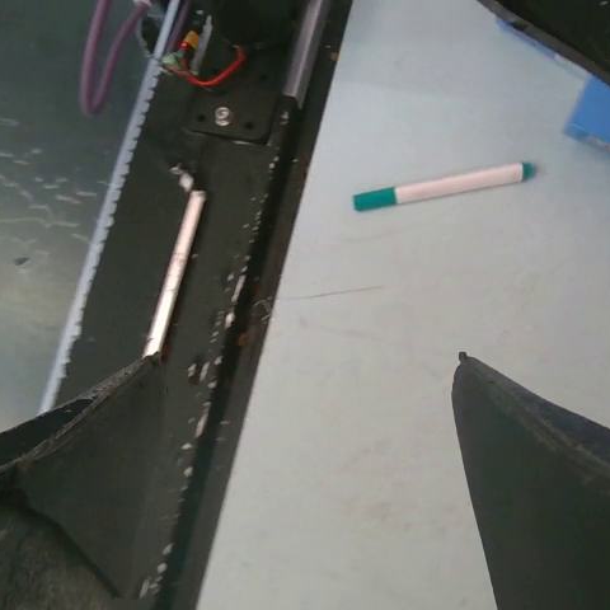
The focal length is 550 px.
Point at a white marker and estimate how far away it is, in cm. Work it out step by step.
Location: (517, 172)
Edges: (355, 203), (534, 169)
Size in the image = √((534 - 355)² + (203 - 169)²) = 182 px
True size ≈ 12.4 cm
Depth = focal length · true size / size in the image = 550 · 12.4 / 182 = 37.5 cm
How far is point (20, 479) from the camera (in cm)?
7.4
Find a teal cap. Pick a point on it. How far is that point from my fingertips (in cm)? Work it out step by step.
Where the fingertips would meet: pixel (308, 367), depth ≈ 14.9 cm
Teal cap: pixel (371, 200), depth ≈ 38.8 cm
Forward = object depth - fingertip depth = 38.8 - 14.9 = 23.9 cm
Right of the fingertips ≈ 4.2 cm
Down from the fingertips ≈ -9.1 cm
Distance = √(forward² + right² + down²) = √(23.9² + 4.2² + (-9.1)²) = 25.9 cm
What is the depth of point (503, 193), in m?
0.38
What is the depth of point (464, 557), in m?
0.34
